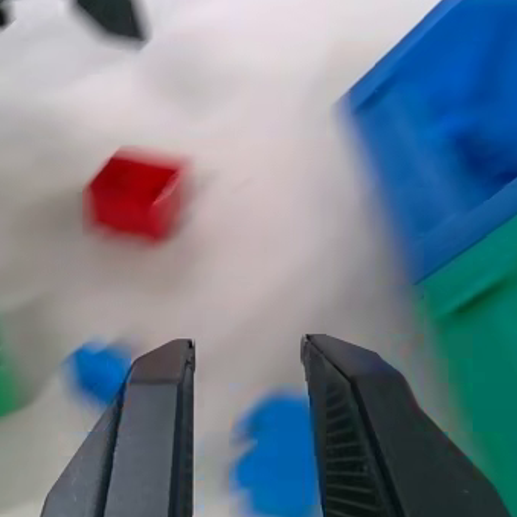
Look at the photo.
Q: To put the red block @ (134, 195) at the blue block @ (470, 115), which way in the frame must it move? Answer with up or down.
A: Up
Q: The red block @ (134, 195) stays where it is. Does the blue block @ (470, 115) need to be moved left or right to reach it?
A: Left
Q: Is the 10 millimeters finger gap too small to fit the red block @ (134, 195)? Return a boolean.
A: True
